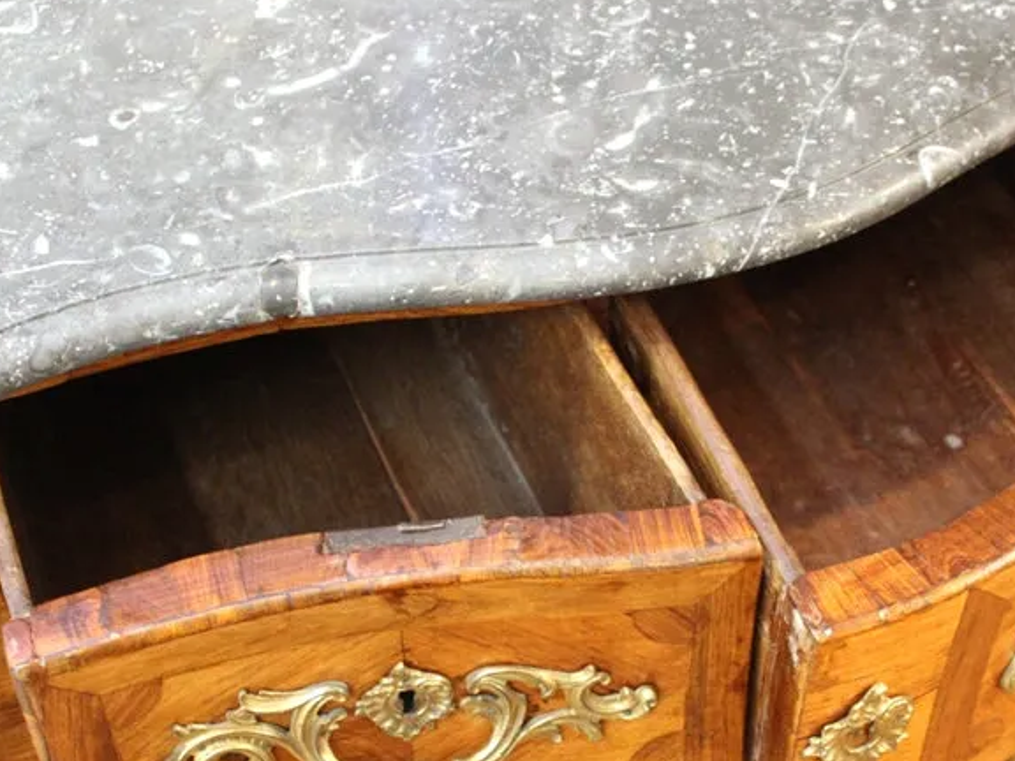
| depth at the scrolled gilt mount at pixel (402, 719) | 117cm |
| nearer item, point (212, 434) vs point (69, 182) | point (69, 182) |
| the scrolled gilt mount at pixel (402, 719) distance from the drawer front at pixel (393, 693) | 2cm |
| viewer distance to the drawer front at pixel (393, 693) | 116cm |
